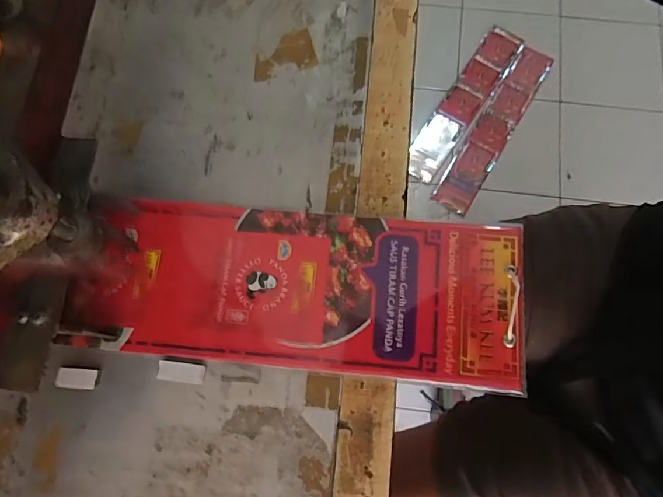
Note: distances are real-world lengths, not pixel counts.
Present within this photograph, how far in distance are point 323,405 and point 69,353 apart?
171 mm

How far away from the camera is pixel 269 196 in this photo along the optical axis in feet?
1.071

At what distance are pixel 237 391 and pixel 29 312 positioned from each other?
0.131 m

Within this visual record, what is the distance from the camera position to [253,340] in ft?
0.976

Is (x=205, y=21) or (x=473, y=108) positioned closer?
(x=205, y=21)

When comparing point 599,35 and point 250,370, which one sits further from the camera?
point 599,35

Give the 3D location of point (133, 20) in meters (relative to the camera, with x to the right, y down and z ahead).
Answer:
(-0.160, -0.185, 0.370)

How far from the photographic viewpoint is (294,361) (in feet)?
0.961

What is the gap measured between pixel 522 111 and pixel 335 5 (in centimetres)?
116.5

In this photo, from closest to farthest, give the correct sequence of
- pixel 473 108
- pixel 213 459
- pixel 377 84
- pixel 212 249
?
1. pixel 213 459
2. pixel 212 249
3. pixel 377 84
4. pixel 473 108

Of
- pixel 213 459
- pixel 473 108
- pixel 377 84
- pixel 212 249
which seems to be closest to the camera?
pixel 213 459

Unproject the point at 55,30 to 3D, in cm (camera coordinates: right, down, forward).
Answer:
(-17.2, -13.6, 28.6)

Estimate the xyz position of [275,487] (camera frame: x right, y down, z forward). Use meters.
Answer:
(-0.034, 0.145, 0.278)

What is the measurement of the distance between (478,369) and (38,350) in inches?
10.35

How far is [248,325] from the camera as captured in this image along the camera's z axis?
0.301 meters

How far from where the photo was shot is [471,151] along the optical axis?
132.5cm

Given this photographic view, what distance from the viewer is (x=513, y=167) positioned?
4.323ft

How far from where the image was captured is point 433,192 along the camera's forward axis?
1289 millimetres

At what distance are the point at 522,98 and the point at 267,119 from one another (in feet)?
4.108

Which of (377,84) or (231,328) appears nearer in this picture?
(231,328)

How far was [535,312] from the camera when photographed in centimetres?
47.9

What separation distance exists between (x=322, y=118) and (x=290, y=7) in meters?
0.106

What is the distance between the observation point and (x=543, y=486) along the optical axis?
0.483 meters
